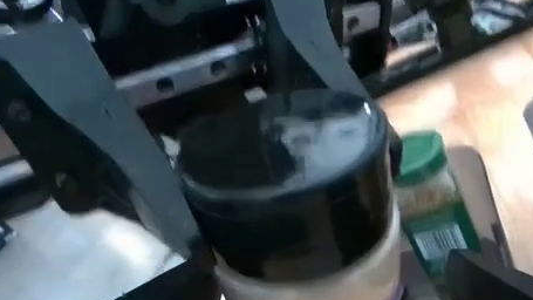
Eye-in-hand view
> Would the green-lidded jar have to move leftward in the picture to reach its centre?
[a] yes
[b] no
[a] yes
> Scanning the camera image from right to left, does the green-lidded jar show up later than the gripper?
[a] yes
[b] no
[b] no
